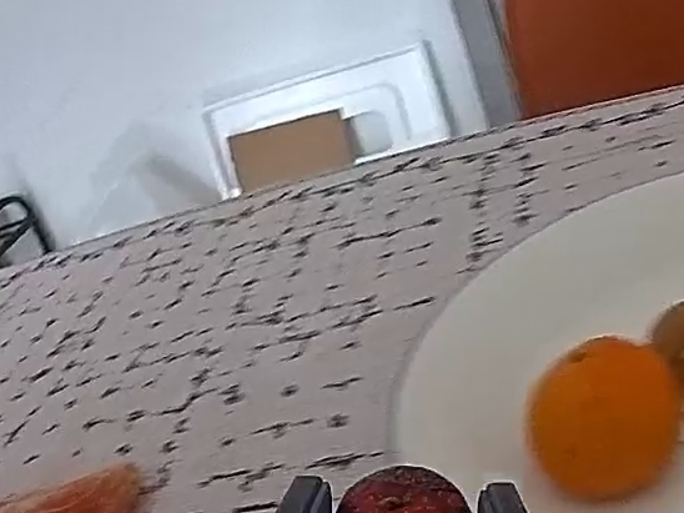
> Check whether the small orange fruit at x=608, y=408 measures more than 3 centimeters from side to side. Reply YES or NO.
YES
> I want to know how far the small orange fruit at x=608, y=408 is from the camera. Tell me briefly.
Depth: 22.3 centimeters.
